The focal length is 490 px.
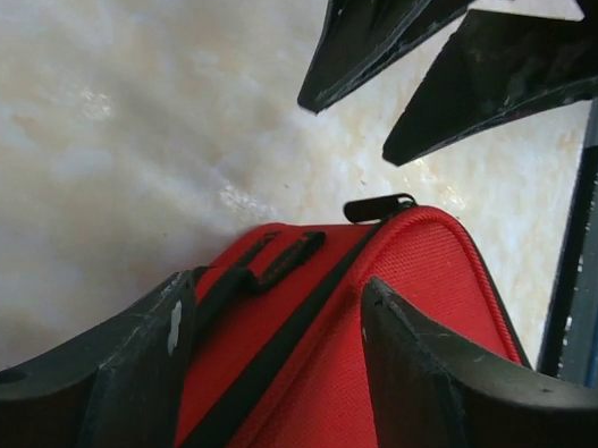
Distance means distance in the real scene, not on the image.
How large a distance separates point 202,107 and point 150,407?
0.557ft

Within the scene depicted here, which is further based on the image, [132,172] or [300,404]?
[132,172]

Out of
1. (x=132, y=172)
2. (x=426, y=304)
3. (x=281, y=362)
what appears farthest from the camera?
(x=132, y=172)

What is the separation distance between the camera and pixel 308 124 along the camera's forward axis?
281mm

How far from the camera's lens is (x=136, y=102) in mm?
216

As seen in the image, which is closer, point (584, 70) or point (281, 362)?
point (281, 362)

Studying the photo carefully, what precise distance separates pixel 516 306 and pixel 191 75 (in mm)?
337

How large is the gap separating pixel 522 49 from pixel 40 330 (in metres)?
0.222

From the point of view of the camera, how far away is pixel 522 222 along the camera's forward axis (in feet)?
1.433

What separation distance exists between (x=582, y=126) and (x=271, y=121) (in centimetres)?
40.8

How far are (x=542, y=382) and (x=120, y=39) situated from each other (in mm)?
208

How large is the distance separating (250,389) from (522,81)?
15.6 centimetres

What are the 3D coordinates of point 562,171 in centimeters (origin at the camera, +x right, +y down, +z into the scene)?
(25.7, -5.1, 49.0)

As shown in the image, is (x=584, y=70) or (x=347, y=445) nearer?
(x=347, y=445)

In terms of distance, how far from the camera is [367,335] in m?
0.138

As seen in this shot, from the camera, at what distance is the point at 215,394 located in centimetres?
13.4

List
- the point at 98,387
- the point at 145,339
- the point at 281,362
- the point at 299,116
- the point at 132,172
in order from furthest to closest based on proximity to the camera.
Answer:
the point at 299,116 > the point at 132,172 > the point at 281,362 > the point at 145,339 > the point at 98,387

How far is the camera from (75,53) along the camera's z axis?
200 millimetres

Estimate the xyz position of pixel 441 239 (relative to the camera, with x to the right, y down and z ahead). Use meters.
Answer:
(0.053, 0.006, 0.185)

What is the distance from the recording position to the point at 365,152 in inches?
12.27

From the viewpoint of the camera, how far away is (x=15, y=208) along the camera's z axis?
0.600 ft

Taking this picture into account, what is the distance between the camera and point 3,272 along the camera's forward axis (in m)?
0.180

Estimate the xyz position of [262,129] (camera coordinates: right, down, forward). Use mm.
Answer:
(-20, -50, 260)
